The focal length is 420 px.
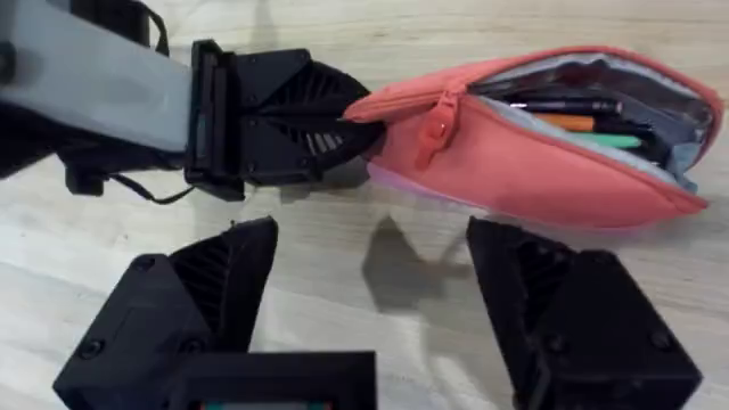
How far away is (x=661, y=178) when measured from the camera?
0.712 ft

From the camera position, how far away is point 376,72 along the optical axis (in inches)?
14.48

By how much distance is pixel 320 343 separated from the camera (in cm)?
36.2

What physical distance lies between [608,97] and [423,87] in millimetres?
119

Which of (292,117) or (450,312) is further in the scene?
(450,312)

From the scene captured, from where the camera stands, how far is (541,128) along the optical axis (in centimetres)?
23.9

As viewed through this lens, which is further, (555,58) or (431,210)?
(431,210)

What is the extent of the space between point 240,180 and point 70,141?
0.11m

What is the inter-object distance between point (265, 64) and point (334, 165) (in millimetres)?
85

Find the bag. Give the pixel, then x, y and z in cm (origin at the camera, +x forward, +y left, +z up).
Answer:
(547, 148), at (23.7, -10.1, 2.8)

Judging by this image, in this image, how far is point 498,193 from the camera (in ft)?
0.89

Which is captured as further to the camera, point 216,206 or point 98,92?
point 216,206

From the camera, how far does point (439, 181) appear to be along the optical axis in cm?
29.8

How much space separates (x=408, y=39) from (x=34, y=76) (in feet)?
0.86

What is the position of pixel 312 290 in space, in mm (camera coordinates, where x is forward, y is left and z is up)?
(370, 50, -82)

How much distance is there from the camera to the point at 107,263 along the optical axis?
458 mm

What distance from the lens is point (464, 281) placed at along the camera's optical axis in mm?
326

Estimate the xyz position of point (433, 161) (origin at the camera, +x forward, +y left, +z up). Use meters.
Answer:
(0.290, -0.044, 0.026)
